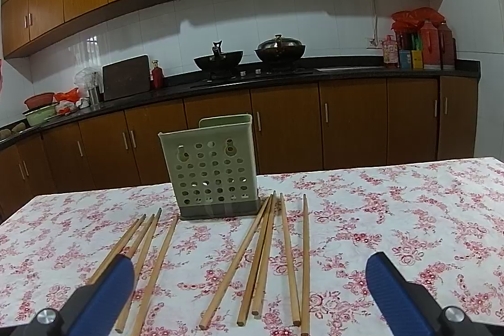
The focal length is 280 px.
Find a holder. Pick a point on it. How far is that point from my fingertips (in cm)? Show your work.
Where the fingertips would meet: at (253, 256), depth ≈ 12.9 cm
Holder: at (211, 166), depth ≈ 39.8 cm
Forward = object depth − fingertip depth = 39.8 − 12.9 = 26.9 cm
Right of the fingertips ≈ -5.7 cm
Down from the fingertips ≈ -5.5 cm
Distance = √(forward² + right² + down²) = √(26.9² + (-5.7)² + (-5.5)²) = 28.0 cm
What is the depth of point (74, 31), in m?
1.73
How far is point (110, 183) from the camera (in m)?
1.72
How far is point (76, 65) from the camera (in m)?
1.94
